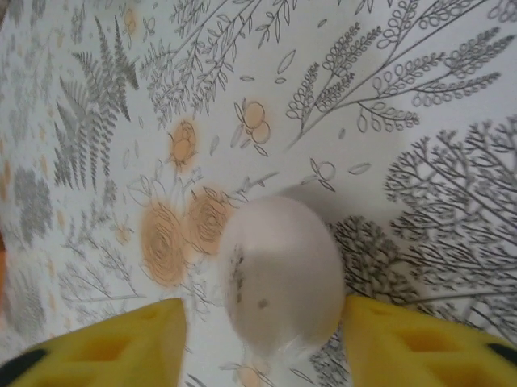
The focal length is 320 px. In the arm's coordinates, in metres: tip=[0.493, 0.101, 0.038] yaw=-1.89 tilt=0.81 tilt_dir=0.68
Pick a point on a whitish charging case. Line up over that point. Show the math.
Whitish charging case: at (279, 274)
Spot straight below the gripper: (264, 313)
Error right in the picture ~ 0.009 m
Error up in the picture ~ 0.014 m
Picture right, in the arm's axes = (cos(yaw), sin(yaw)) = (cos(-1.89), sin(-1.89)) = (-0.314, -0.949)
Picture up, in the arm's axes = (-sin(yaw), cos(yaw)) = (0.949, -0.314)
Move = error right * picture right + error up * picture up = 0.009 * (-0.314, -0.949) + 0.014 * (0.949, -0.314) = (0.010, -0.013) m
Goal = tip + move = (0.493, 0.101) + (0.010, -0.013) = (0.503, 0.088) m
Distance to move = sqrt(0.010**2 + (-0.013)**2) = 0.016 m
Already lined up (within 0.02 m)? 0.016 < 0.02, so yes
